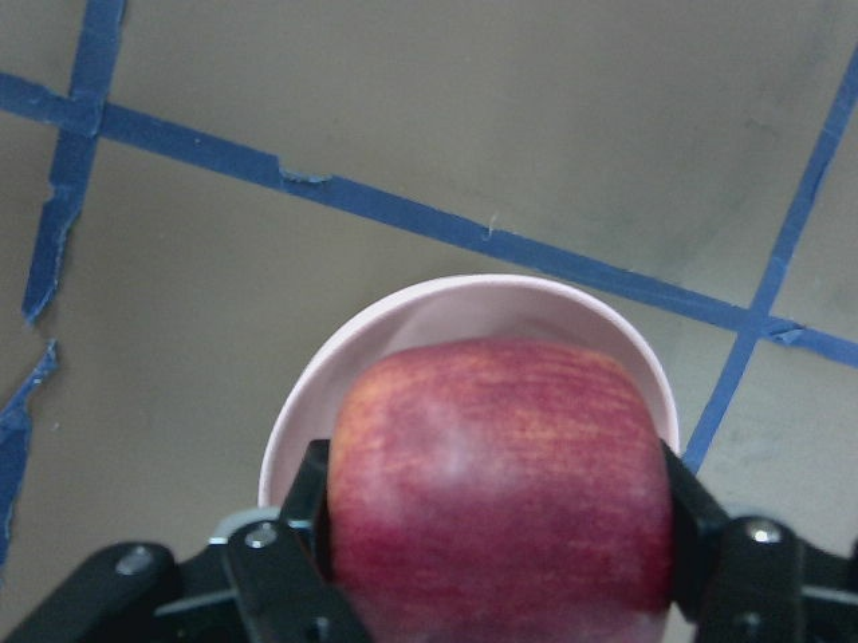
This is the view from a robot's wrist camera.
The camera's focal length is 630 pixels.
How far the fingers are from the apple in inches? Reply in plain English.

The Euclidean distance from the gripper fingertips to the apple is 1.9 in.

